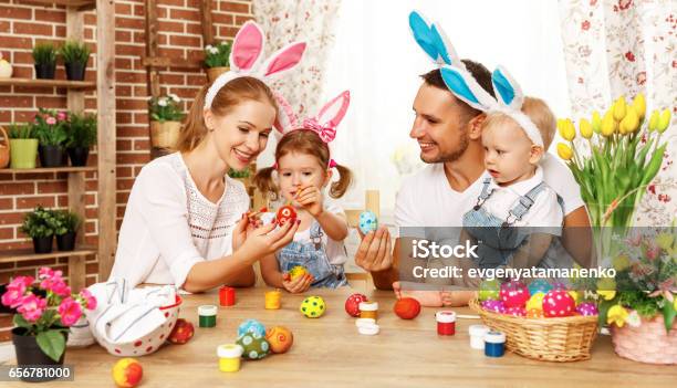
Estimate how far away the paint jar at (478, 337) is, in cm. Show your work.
Edges: (479, 324), (479, 350)
Real size ≈ 5.4 cm
Size in pixels = 350 - 324 = 26 px
Focal length ≈ 760 px
Distance = focal length · real size / size in pixels = 760 · 5.4 / 26 = 157.8 cm
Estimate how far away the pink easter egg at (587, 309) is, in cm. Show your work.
Edges: (575, 309), (597, 308)
Real size ≈ 4.3 cm
Size in pixels = √((597 - 575)² + (309 - 308)²) = 22 px
Distance = focal length · real size / size in pixels = 760 · 4.3 / 22 = 148.5 cm
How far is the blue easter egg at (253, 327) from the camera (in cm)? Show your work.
Edges: (237, 328), (266, 329)
Real size ≈ 5.9 cm
Size in pixels = √((266 - 237)² + (329 - 328)²) = 29 px
Distance = focal length · real size / size in pixels = 760 · 5.9 / 29 = 154.6 cm
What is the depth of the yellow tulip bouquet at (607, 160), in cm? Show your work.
Edges: (619, 97), (618, 226)
Real size ≈ 29.8 cm
Size in pixels = √((619 - 618)² + (226 - 97)²) = 129 px
Distance = focal length · real size / size in pixels = 760 · 29.8 / 129 = 175.6 cm
